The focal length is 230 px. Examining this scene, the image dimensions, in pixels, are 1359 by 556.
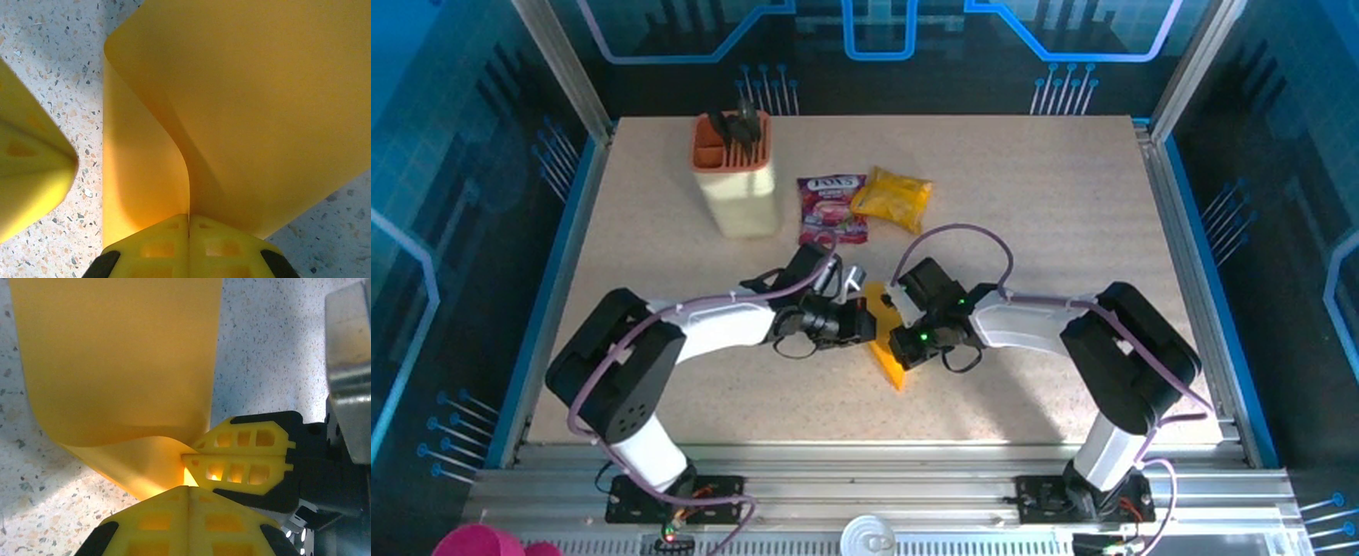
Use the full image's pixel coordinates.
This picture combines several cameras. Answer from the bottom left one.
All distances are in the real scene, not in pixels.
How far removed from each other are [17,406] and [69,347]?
3.0cm

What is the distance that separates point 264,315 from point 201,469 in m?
0.132

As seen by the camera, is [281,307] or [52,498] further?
[281,307]

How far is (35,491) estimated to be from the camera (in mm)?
92

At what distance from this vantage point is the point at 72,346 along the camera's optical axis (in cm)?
9.1

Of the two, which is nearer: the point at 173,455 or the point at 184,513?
the point at 184,513

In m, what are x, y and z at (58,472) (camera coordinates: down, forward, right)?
(0.024, 0.097, -0.055)

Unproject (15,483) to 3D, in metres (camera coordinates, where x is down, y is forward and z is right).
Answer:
(0.026, 0.087, -0.066)

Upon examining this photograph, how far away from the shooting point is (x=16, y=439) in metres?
0.085

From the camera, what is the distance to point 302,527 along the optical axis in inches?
4.29

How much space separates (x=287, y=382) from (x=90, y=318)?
0.190 metres

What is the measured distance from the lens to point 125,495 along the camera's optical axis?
0.399 ft

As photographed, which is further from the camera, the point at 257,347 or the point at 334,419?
the point at 257,347

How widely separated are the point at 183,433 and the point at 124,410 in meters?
0.043

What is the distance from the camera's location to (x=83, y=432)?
0.330ft

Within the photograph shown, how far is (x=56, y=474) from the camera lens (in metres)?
0.096

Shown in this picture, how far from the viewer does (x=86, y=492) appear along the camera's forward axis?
0.107m

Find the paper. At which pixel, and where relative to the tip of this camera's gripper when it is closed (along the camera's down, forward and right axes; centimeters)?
[116,359], offset (-6.1, 1.2, -3.3)
